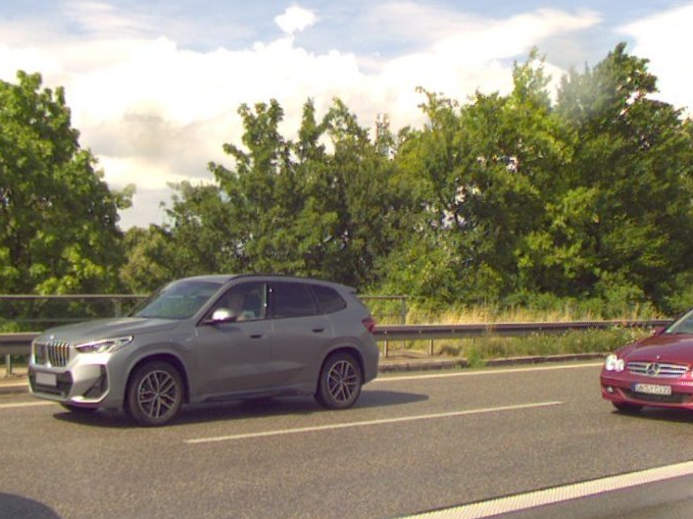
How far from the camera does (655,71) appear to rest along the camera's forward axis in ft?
109

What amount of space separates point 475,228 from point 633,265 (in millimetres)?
5526

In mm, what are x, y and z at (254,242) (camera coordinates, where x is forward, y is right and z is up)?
(26267, -2426, 433)

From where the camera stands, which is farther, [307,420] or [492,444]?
[307,420]

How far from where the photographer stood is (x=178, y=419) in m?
10.7

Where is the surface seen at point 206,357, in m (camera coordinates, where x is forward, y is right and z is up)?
(11.06, -1.55, -1.04)

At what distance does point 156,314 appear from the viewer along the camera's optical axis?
1126 cm

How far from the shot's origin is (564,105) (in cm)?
3121

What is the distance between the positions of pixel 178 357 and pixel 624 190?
2414 cm

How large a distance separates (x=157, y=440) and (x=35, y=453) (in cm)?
129

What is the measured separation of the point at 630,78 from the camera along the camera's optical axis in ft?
106

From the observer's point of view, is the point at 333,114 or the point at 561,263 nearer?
the point at 333,114

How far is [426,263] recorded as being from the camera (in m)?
27.0

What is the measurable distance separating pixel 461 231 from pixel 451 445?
749 inches

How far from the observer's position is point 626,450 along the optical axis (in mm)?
9405

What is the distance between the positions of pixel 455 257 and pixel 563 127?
5.90 metres

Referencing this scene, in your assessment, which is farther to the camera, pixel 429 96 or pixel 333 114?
pixel 429 96

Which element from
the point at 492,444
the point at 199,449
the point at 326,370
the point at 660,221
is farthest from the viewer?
the point at 660,221

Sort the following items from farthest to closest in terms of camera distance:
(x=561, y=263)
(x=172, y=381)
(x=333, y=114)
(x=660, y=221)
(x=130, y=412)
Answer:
(x=660, y=221) → (x=561, y=263) → (x=333, y=114) → (x=130, y=412) → (x=172, y=381)

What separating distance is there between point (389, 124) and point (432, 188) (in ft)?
26.0

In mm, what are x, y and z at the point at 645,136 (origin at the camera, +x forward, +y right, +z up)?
(33017, 9342, 3720)

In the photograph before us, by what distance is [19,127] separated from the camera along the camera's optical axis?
826 inches

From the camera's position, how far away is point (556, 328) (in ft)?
76.7
